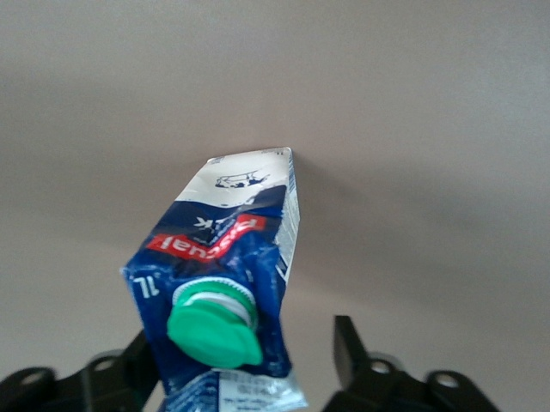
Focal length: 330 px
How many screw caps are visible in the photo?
There is one screw cap visible.

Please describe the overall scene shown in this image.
A blue and white carton with a red label and a green screw cap is seen against a plain, pale greyish-beige surface. Two black gripper fingers extend into view along the bottom edge, and soft shadows fall across the surface.

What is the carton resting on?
A plain, pale surface.

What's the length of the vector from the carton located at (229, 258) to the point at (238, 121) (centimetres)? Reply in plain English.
The actual distance between the carton located at (229, 258) and the point at (238, 121) is close to 18.3 cm.

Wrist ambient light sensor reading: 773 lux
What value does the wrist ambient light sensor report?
The wrist ambient light sensor reports 773 lux.

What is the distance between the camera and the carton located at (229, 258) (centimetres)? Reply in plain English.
The carton located at (229, 258) is at a depth of 12.7 cm.

